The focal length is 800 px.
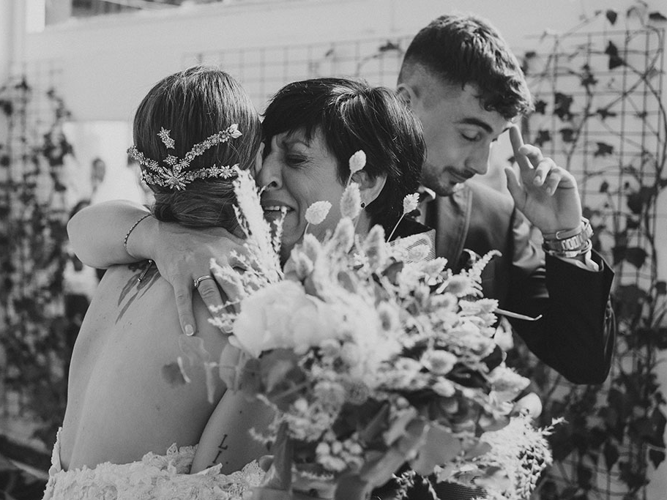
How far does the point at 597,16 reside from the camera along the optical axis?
328 cm

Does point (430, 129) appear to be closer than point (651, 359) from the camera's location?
Yes

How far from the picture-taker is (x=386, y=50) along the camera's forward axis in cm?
368

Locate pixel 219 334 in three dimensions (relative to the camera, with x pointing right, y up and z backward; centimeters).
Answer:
(-19, -14, -135)

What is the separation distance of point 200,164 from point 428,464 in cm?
74

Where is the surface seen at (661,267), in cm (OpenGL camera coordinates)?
(130, -7, -319)

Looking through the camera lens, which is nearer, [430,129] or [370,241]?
[370,241]

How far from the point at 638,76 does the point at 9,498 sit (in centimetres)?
315

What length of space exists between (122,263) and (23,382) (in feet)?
12.9

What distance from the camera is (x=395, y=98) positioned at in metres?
1.78

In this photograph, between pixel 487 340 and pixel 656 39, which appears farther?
pixel 656 39

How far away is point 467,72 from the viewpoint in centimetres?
219

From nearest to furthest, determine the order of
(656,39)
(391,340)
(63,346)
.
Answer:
(391,340) → (656,39) → (63,346)

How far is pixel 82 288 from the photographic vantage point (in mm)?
4832

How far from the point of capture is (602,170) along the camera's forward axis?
331 centimetres

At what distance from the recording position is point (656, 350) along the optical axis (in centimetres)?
322

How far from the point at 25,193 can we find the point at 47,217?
0.21 m

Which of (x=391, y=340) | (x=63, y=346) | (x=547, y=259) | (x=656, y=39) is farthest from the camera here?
(x=63, y=346)

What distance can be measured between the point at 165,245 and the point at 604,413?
7.77ft

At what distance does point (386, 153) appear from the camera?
1708 mm

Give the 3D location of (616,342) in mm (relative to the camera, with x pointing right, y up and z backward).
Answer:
(1144, -372, -3252)

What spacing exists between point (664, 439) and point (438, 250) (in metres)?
1.54

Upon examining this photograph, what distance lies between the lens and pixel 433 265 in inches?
44.0
